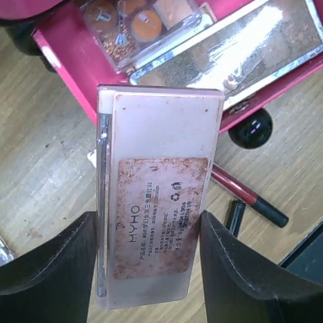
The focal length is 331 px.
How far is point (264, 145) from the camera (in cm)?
31.0
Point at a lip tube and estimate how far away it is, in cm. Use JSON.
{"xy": [250, 199], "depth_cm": 30.4}
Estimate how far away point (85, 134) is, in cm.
30.1
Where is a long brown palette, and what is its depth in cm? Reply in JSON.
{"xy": [245, 43], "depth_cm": 21.3}
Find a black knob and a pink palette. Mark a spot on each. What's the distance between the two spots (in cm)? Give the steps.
Black knob: at (252, 130), depth ≈ 22.0 cm
Pink palette: at (159, 165), depth ≈ 12.6 cm
Gap across the image ≈ 6.7 cm
Depth gap = 22.0 - 12.6 = 9.4 cm
Straight-line distance = √(gap across the image² + depth gap²) = √(6.7² + 9.4²) = 11.5 cm
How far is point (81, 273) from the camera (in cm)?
10.8
